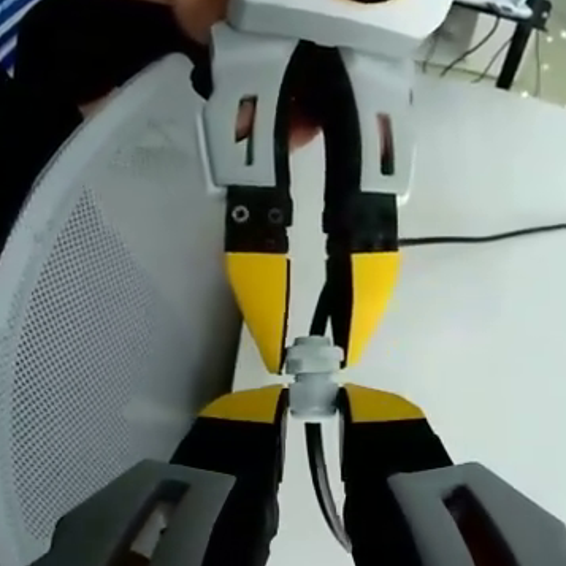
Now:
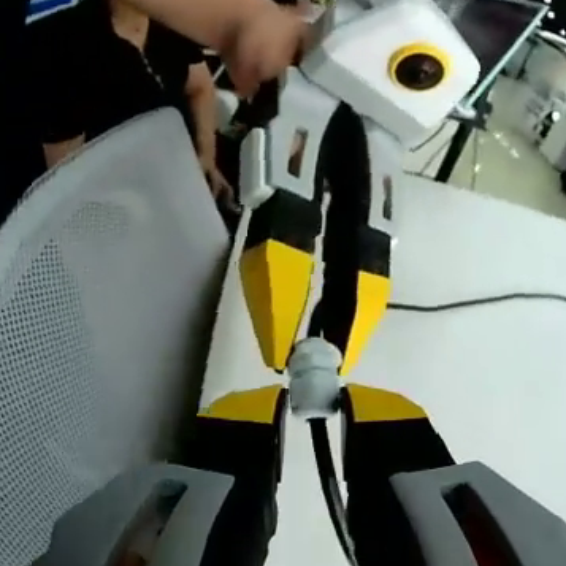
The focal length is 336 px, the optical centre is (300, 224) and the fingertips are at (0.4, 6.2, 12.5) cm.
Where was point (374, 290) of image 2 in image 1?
[377, 271]
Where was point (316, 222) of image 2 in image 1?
[286, 209]
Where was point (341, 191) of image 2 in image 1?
[335, 136]
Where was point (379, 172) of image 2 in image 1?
[372, 114]
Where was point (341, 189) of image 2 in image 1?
[334, 133]
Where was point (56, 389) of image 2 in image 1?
[103, 350]
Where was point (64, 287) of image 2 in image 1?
[98, 248]
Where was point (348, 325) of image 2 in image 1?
[347, 318]
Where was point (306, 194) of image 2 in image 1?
[266, 180]
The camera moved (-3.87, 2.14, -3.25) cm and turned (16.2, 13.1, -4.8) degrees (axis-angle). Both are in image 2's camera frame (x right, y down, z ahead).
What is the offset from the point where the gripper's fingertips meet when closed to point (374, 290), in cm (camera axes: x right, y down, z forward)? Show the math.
In image 1: (377, 271)
Lens distortion: small
With the camera's turn undone = (377, 271) rotated by (-16.2, -13.1, 4.8) degrees = (293, 376)
Disparity in y = 376 - 290 = 86 px
Pixels from centre = 376 - 224 = 152 px
Depth = (focal length * move down - pixels from centre * move ahead) / disparity = (336 * 2.14 - 152 * (-3.25)) / 86 = (719.04 - (-494)) / 86 = 1213.04 / 86 = 14.1 cm
Right of the camera ≈ 3.2 cm
Down from the camera ≈ 2.9 cm
From the fingertips = (right, down, depth) - fingertips = (3.2, 2.9, 14.1) - (0.4, 6.2, 12.5) = (2.8, -3.3, 1.6) cm
Is that point where the fingertips would close? no
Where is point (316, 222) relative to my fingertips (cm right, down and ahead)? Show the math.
In image 1: (286, 209)
Lens distortion: small
With the camera's turn undone = (286, 209) rotated by (-16.2, -13.1, 4.8) degrees = (202, 303)
Disparity in x = 202 - 316 = -114 px
Pixels from centre = 202 - 300 = -98 px
Depth = (focal length * move right - pixels from centre * move ahead) / disparity = (336 * (-3.87) - (-98) * (-3.25)) / (-114) = (-1300.32 - 318.5) / (-114) = -1618.82 / (-114) = 14.2 cm
Right of the camera = (x - centre x) * depth / focal length = (316 - 300) * 14.2 / 336 = 0.7 cm
Down from the camera = (y - centre y) * depth / focal length = (222 - 224) * 14.2 / 336 = -0.1 cm
From the fingertips = (right, down, depth) - fingertips = (0.7, -0.1, 14.2) - (0.4, 6.2, 12.5) = (0.3, -6.3, 1.7) cm
Is that point where the fingertips would close? no
